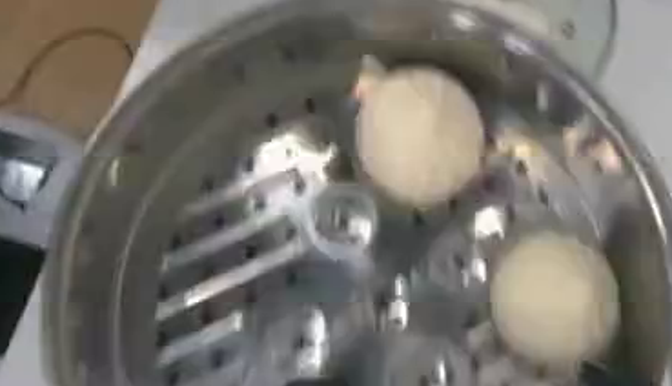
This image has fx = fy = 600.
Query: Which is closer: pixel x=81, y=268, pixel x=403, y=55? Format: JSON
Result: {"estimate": "pixel x=81, y=268"}
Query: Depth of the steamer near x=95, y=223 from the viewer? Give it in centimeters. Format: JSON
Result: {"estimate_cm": 29.5}
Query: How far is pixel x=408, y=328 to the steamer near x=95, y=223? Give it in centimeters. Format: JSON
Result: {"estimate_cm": 16.5}
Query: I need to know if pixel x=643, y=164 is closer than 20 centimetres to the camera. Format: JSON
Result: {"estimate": false}
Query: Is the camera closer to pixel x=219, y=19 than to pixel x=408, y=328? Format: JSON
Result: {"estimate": false}
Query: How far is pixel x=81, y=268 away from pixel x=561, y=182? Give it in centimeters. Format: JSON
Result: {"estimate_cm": 25.5}
